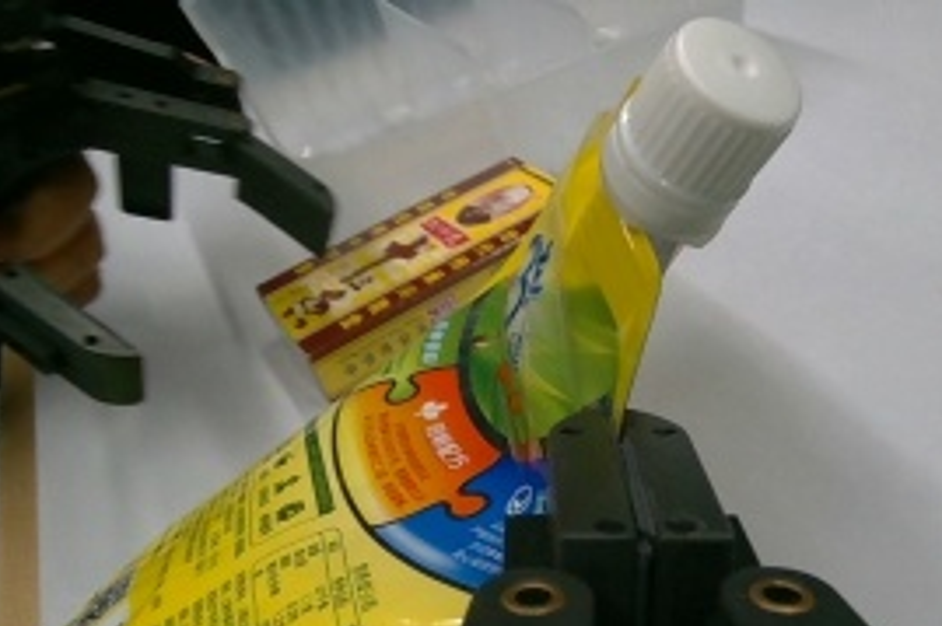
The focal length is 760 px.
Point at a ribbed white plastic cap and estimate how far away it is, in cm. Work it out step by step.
Location: (705, 127)
Edges: (635, 84), (756, 174)
Size in pixels = √((756 − 635)² + (174 − 84)²) = 151 px
Real size ≈ 2.0 cm
Depth = focal length × real size / size in pixels = 760 × 2.0 / 151 = 10.1 cm
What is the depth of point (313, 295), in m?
0.271
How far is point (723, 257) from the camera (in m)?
0.281
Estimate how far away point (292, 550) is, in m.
0.149
